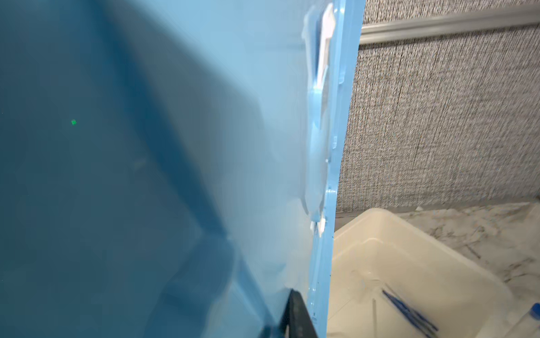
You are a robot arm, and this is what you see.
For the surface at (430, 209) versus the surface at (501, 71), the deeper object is the surface at (430, 209).
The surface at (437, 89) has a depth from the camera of 58 cm.
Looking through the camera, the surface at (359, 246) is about 50 cm away.
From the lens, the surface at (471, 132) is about 64 cm away.
